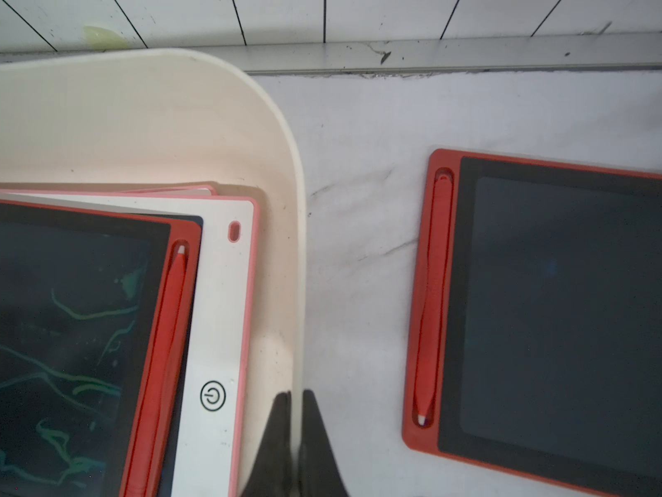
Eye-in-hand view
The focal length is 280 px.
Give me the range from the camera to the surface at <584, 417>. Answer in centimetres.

roughly 14.1 centimetres

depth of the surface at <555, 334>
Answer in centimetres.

roughly 14.7 centimetres

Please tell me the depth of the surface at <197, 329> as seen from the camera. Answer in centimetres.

roughly 13.1 centimetres

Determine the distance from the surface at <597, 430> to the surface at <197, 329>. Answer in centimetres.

roughly 18.8 centimetres

